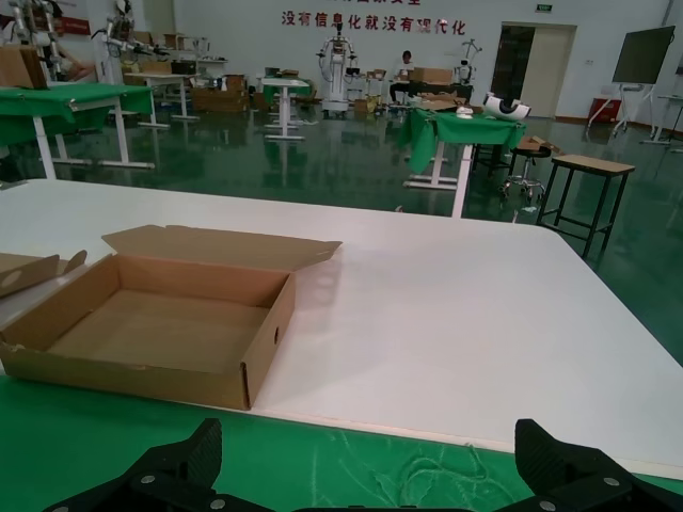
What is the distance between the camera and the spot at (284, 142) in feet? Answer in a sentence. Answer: The camera sees the spot at (284, 142) at a depth of 17.2 ft.
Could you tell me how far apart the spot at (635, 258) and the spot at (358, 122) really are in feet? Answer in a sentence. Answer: Taking depth into account, the spot at (635, 258) and the spot at (358, 122) are 15.3 ft apart.
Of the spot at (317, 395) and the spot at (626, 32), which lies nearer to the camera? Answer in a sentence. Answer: When the spot at (317, 395) and the spot at (626, 32) are compared by distance to the camera, the closer is the spot at (317, 395).
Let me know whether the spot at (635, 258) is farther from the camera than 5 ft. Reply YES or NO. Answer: YES
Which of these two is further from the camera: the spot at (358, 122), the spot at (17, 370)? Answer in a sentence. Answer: From the camera's viewpoint, the farther of the spot at (358, 122) and the spot at (17, 370) is the spot at (358, 122).
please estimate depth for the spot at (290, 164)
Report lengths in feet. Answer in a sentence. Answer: Along the camera's viewing axis, the spot at (290, 164) is 14.2 ft out.
